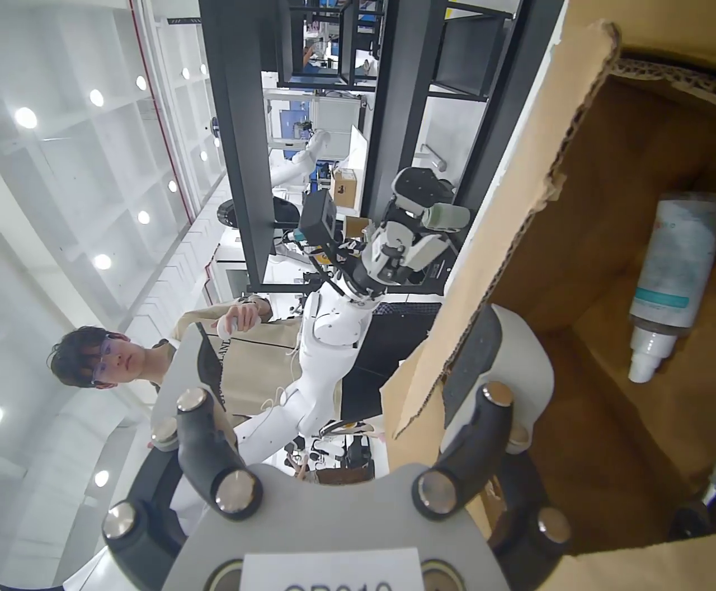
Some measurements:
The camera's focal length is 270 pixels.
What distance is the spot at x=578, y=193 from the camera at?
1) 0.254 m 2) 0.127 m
2
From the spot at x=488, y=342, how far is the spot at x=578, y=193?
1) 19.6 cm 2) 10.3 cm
2
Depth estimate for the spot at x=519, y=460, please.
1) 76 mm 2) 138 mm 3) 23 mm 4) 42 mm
1
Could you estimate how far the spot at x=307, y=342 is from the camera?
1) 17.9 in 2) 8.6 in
1
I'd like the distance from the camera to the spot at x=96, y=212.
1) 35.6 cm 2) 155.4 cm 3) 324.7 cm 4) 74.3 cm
3
